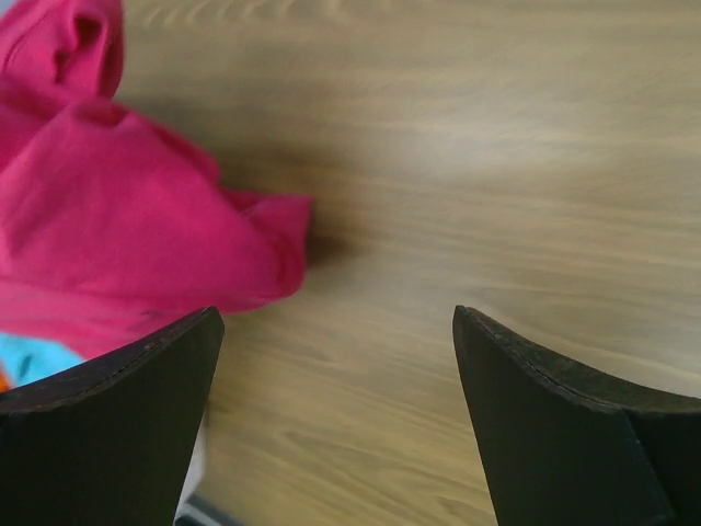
Operator: Work out how far the spot at pixel (260,499) is from the camera's viewpoint. [centimetres] Answer in JSON.
Robot: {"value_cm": 34.1}
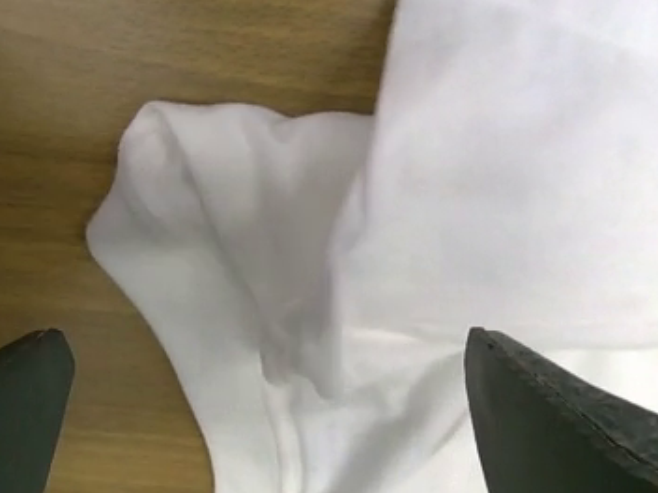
Operator: Work out how far the spot at pixel (629,477) is from the camera's viewpoint. [centimetres] Answer in JSON.
Robot: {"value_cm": 7.9}
